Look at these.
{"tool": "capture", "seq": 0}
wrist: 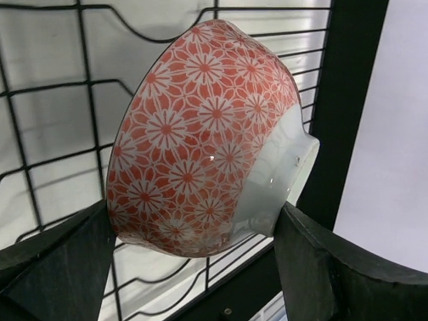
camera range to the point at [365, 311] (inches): 2.4
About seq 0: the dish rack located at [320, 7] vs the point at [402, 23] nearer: dish rack located at [320, 7]
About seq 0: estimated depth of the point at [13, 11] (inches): 5.4
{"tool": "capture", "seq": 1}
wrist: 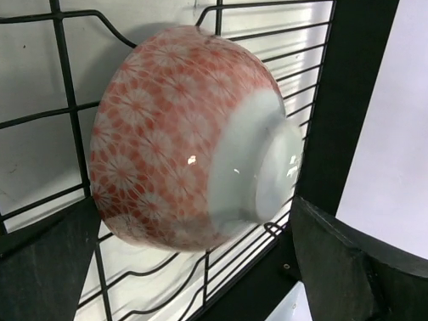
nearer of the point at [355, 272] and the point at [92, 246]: point at [355, 272]
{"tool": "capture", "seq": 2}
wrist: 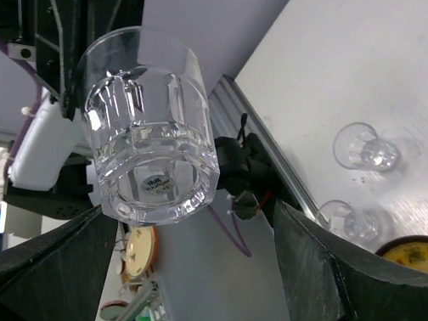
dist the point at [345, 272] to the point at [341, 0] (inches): 24.7
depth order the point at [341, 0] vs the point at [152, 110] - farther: point at [341, 0]
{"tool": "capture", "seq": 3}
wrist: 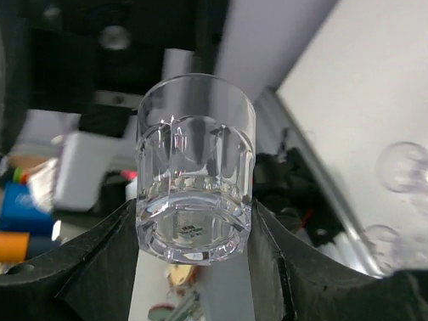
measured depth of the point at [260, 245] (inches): 4.4
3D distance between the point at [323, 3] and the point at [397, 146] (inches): 14.0
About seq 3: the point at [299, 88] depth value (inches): 28.1
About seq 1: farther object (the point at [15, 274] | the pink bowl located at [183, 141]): pink bowl located at [183, 141]
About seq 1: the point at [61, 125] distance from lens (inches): 5.3
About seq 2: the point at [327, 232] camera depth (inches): 4.0
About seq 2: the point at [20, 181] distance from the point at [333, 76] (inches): 20.0
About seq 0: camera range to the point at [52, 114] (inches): 6.3
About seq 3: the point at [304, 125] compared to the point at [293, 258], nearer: point at [293, 258]
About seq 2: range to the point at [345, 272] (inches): 2.8
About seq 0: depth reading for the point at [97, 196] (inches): 7.6
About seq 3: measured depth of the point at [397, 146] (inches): 19.5
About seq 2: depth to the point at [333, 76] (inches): 22.5
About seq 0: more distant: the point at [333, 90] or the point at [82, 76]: point at [333, 90]
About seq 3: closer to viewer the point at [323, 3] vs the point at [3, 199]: point at [323, 3]
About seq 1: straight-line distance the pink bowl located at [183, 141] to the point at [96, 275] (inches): 4.2
